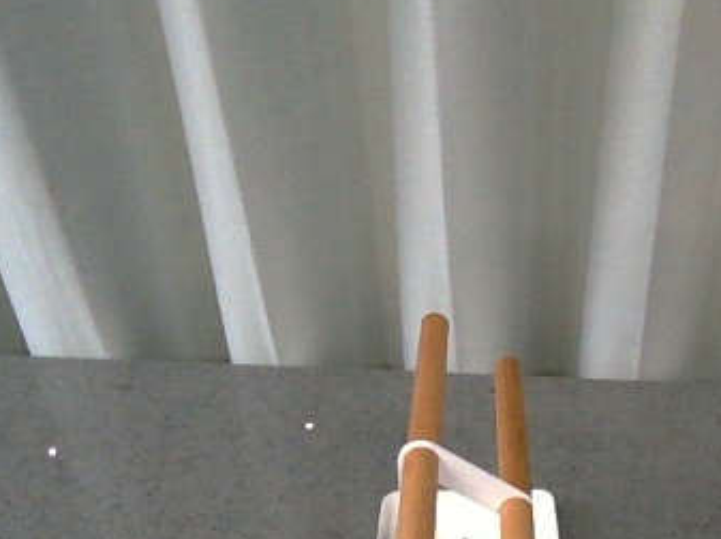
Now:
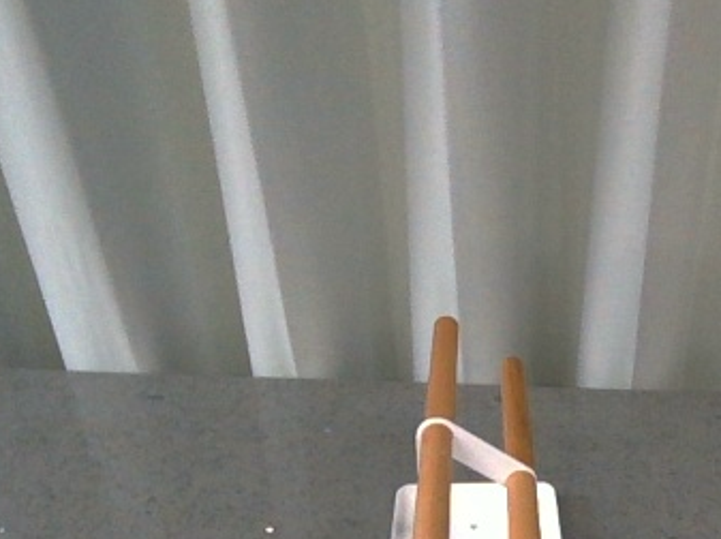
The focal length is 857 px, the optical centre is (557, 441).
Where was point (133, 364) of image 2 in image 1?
[101, 349]
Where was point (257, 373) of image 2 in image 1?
[235, 360]
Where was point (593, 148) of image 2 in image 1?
[599, 120]
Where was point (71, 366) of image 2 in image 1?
[35, 351]
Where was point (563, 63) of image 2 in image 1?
[567, 25]
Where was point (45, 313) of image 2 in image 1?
[7, 294]
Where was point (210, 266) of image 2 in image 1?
[183, 245]
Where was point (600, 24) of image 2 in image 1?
out of view
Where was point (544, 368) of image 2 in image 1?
[544, 355]
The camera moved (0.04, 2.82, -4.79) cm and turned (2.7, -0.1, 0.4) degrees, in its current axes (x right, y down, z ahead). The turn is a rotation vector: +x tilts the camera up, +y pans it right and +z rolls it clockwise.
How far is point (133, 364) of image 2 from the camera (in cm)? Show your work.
Match in image 1: (101, 349)
Lens distortion: small
Corrected for the turn = (101, 349) rotated by (-2.7, 0.1, -0.4) degrees = (104, 393)
Shift in x = 104 - 133 = -29 px
Pixels from centre = 104 - 557 = -453 px
Depth = (focal length * move right - pixels from centre * move ahead) / shift = (857 * 0.04 - (-453) * (-4.79)) / (-29) = (34.28 - 2169.87) / (-29) = -2135.59 / (-29) = 73.6 cm
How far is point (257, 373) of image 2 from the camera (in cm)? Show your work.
Match in image 1: (235, 360)
Lens distortion: small
Corrected for the turn = (235, 360) rotated by (-2.7, 0.1, -0.4) degrees = (237, 403)
Shift in y = 403 - 373 = 30 px
Pixels from centre = 403 - 441 = -38 px
Depth = (focal length * move down - pixels from centre * move ahead) / shift = (857 * 2.82 - (-38) * (-4.79)) / 30 = (2416.74 - 182.02) / 30 = 2234.72 / 30 = 74.5 cm
